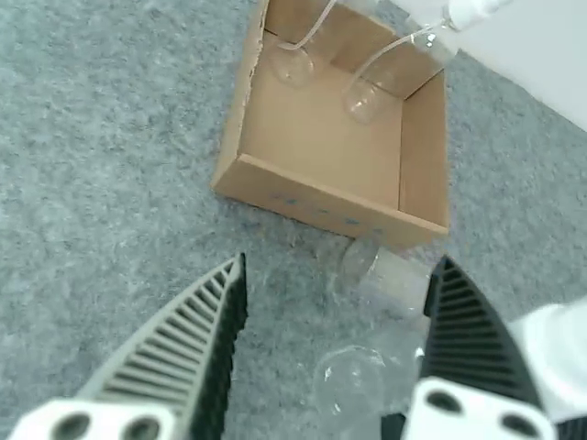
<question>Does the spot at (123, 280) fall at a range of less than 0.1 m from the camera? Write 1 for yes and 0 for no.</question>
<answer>0</answer>
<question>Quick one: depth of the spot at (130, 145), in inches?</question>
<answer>9.7 in</answer>
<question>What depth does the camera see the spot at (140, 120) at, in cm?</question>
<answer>25.7 cm</answer>
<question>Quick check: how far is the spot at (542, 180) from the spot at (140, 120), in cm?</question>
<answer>38.9 cm</answer>
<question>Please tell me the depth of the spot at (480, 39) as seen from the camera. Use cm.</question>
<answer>45.8 cm</answer>
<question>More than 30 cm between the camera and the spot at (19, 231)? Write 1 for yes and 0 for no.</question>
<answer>0</answer>
